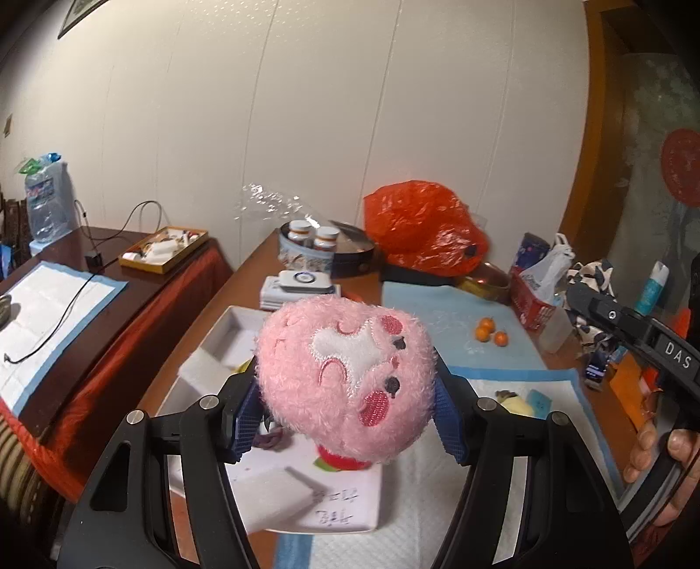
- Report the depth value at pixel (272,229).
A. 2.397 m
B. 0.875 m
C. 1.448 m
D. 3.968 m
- B. 0.875 m
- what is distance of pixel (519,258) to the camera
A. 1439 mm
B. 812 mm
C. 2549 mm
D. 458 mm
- B. 812 mm
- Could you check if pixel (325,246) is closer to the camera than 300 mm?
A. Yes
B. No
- B. No
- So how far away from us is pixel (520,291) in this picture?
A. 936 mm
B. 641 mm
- B. 641 mm
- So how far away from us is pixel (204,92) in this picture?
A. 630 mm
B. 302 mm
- A. 630 mm
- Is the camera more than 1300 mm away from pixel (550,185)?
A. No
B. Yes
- A. No
